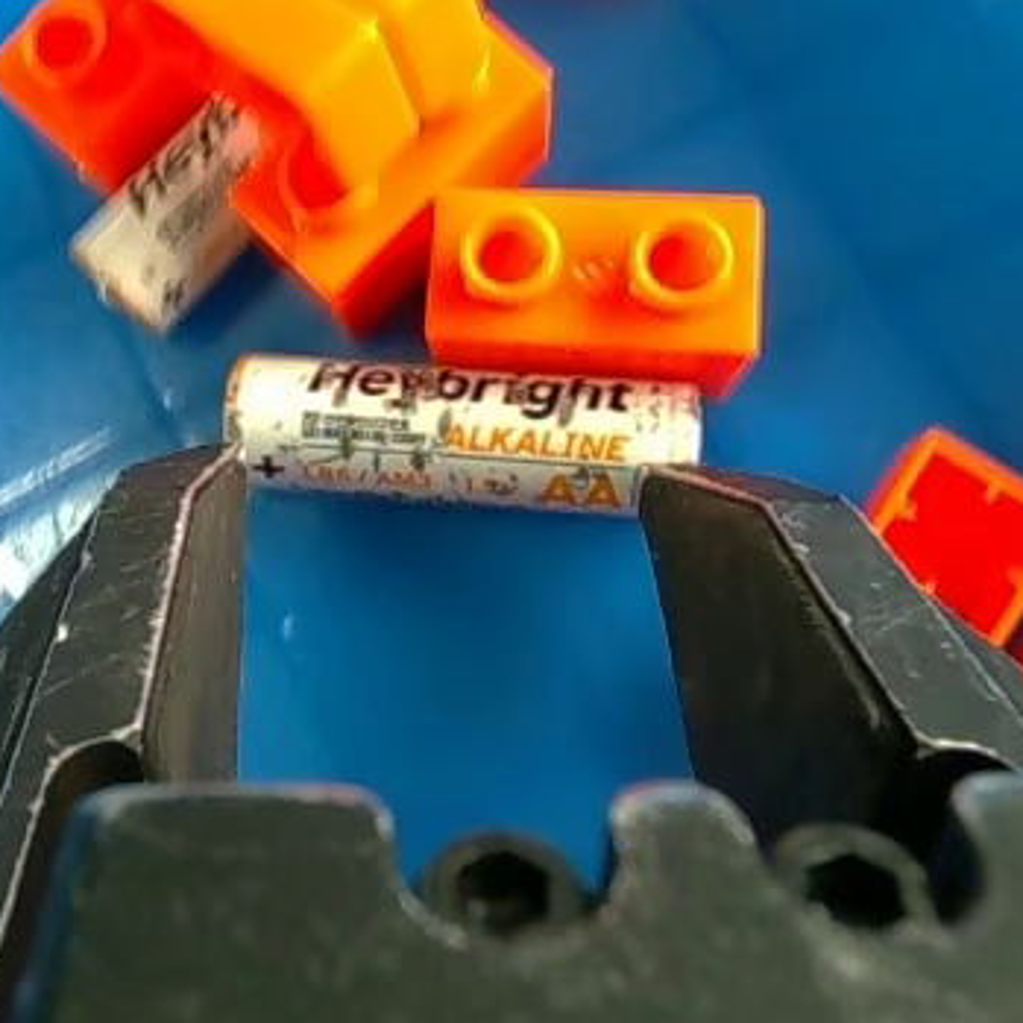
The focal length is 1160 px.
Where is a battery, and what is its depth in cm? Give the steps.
Pixel: (464, 432)
Endpoints: (223, 418), (699, 453)
Apparent size = √((699 - 223)² + (453 - 418)²) = 477 px
Actual size ≈ 4.9 cm
Distance from the camera = focal length × actual size / apparent size = 1160 × 4.9 / 477 = 11.9 cm
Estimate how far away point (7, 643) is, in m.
0.073
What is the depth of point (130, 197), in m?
0.124
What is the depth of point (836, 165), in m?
0.127
